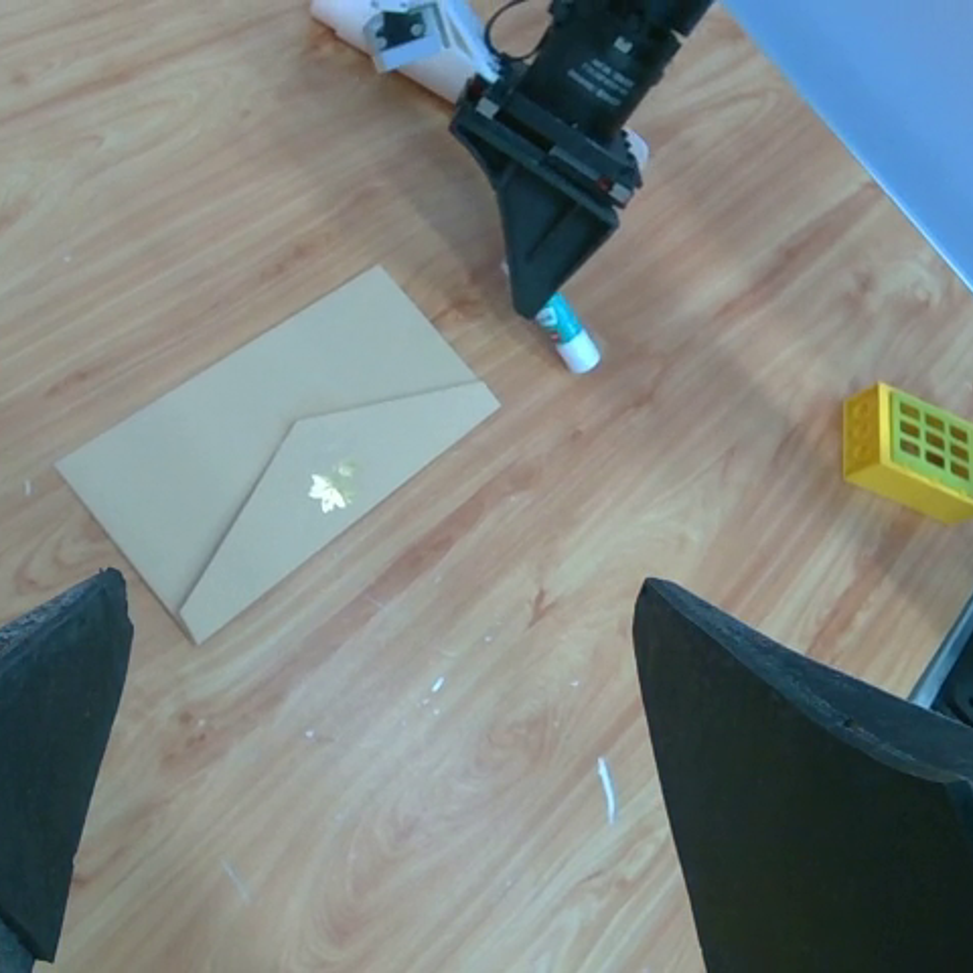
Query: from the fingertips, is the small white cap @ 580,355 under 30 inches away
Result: Yes.
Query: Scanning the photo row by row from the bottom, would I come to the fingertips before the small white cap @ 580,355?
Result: Yes.
